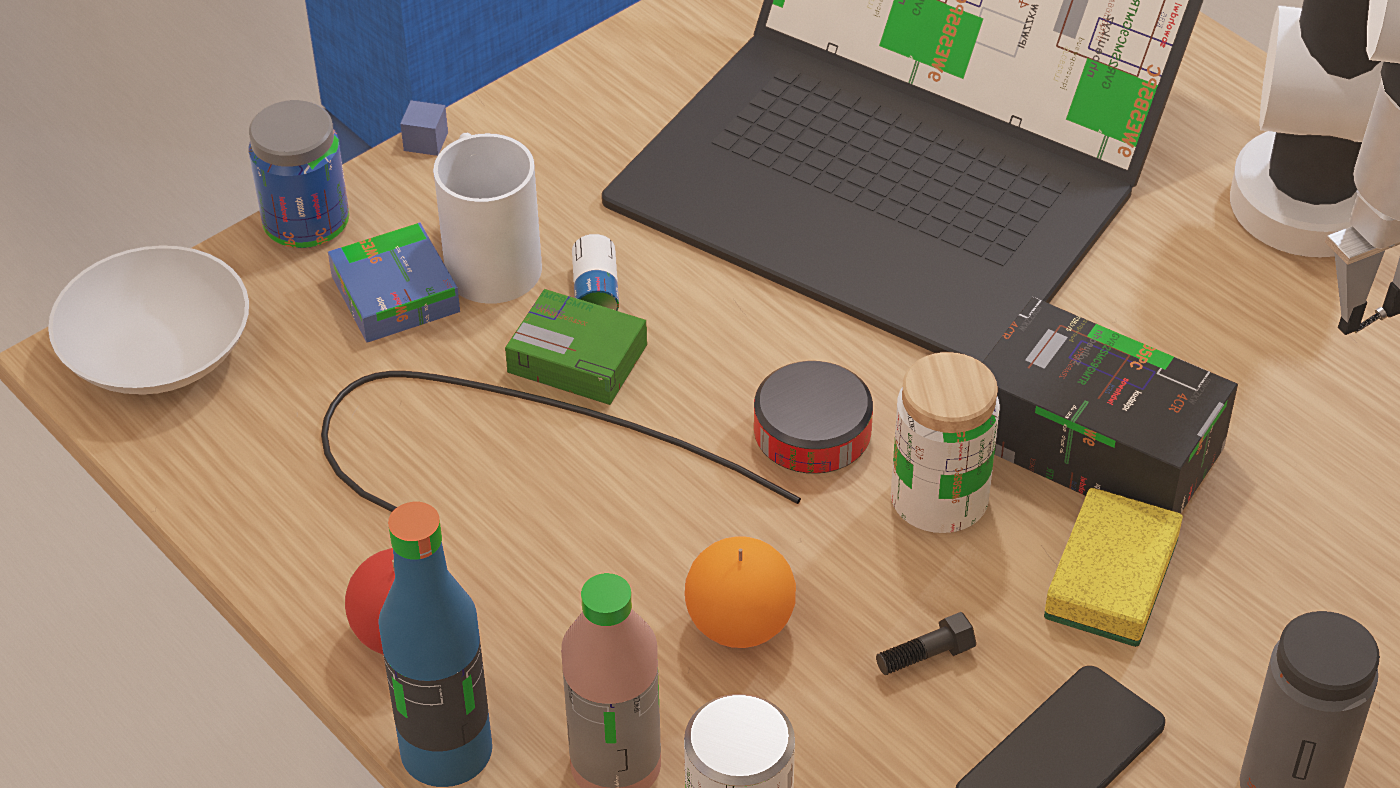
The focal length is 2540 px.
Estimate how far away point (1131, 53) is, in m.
1.974
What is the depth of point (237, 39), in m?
3.270
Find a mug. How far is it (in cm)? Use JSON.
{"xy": [489, 228], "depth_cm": 186.8}
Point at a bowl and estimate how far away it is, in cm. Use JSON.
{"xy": [149, 319], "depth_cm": 191.1}
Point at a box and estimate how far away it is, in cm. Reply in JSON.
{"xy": [1105, 409], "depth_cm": 175.3}
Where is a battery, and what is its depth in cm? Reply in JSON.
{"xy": [595, 271], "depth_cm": 190.1}
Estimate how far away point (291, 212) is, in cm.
193.2
